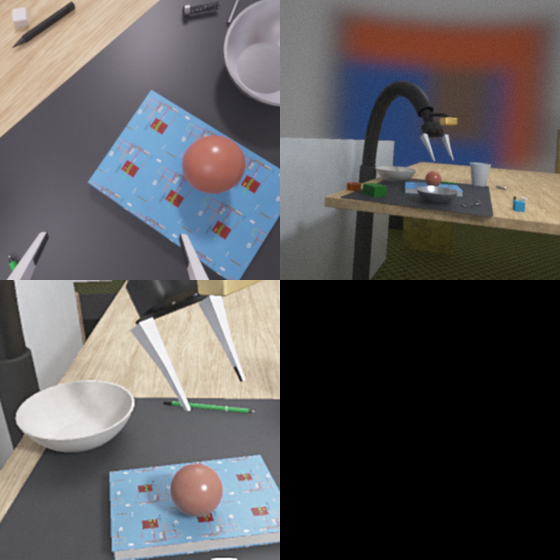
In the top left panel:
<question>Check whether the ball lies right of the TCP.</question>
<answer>Yes</answer>
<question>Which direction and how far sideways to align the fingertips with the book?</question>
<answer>0.070 metres to the right</answer>
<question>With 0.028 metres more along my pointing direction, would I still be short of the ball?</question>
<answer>Yes</answer>
